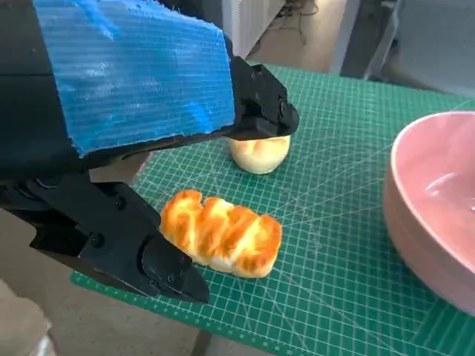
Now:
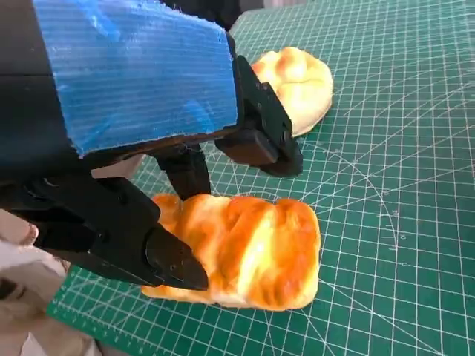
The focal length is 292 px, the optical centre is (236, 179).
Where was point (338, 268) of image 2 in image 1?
[283, 261]
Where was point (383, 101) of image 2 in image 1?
[318, 159]
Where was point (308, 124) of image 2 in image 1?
[271, 167]
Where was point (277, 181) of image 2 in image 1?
[249, 203]
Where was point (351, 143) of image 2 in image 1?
[296, 185]
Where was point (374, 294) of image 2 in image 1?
[302, 277]
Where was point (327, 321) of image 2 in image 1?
[276, 290]
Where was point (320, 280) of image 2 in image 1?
[273, 268]
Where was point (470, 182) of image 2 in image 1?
[358, 220]
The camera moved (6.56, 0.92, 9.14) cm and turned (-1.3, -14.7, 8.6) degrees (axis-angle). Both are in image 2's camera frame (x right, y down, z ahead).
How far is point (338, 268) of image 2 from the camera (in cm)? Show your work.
In image 1: (283, 261)
Lens distortion: small
Corrected for the turn = (283, 261) rotated by (1.3, 14.7, -8.6) degrees = (377, 246)
Disparity in x = 377 - 338 = 39 px
Pixels from centre = 377 - 236 = 141 px
Depth = (focal length · move right - pixels from centre · move ahead) / disparity = (292 · 6.56 - 141 · 9.14) / 39 = (1915.52 - 1288.74) / 39 = 626.78 / 39 = 16.1 cm
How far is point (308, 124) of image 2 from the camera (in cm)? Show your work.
In image 1: (271, 167)
Lens distortion: small
Corrected for the turn = (271, 167) rotated by (1.3, 14.7, -8.6) degrees = (348, 148)
Disparity in x = 348 - 308 = 40 px
Pixels from centre = 348 - 236 = 112 px
Depth = (focal length · move right - pixels from centre · move ahead) / disparity = (292 · 6.56 - 112 · 9.14) / 40 = (1915.52 - 1023.68) / 40 = 891.84 / 40 = 22.3 cm
